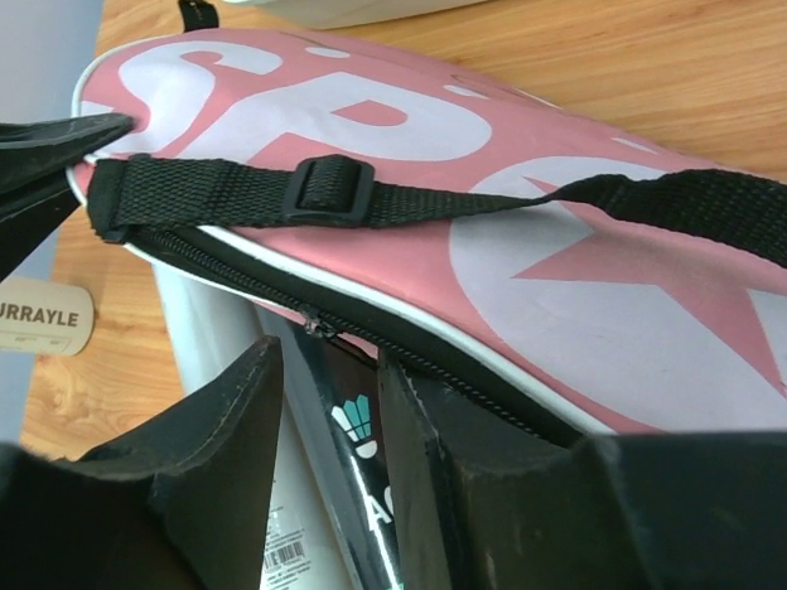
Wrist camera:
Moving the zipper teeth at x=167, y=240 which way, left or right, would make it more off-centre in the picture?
left
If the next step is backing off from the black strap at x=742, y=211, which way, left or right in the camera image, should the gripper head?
left
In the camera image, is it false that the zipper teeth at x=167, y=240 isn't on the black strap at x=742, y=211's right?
no
